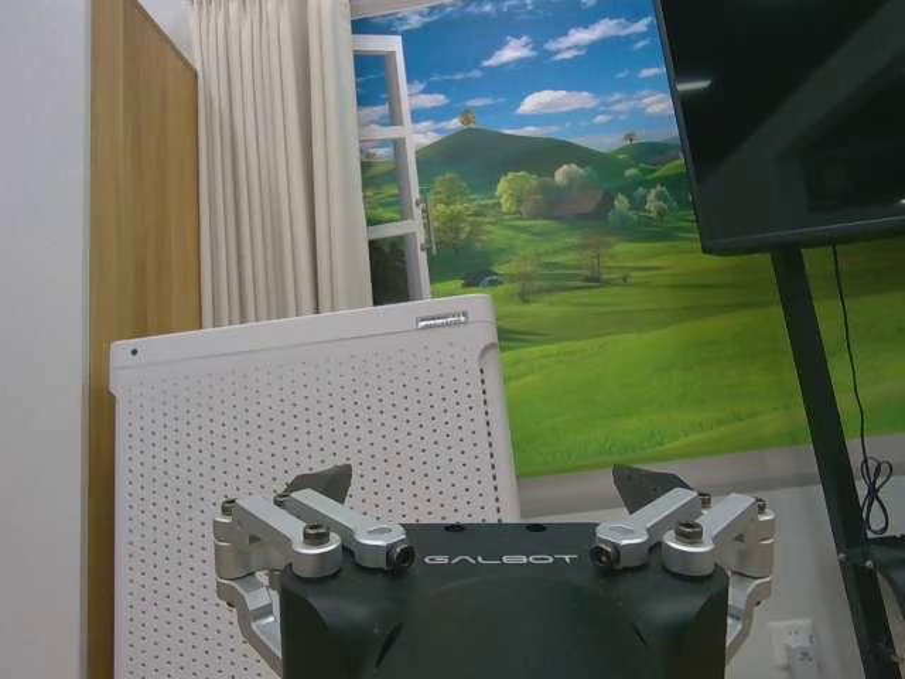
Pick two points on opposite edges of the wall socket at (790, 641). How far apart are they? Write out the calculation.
True size ≈ 8.0 cm
Edges: (773, 645), (814, 638)
Size in pixels = √((814 - 773)² + (645 - 638)²) = 42 px
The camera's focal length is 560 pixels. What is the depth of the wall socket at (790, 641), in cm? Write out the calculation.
Depth = focal length × true size / size in pixels = 560 × 8.0 / 42 = 106.7 cm
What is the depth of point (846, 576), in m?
1.01
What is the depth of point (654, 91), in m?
1.34
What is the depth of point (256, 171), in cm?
124.2
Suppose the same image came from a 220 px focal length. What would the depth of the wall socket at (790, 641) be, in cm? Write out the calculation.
Depth = focal length × true size / size in pixels = 220 × 8.0 / 42 = 41.9 cm
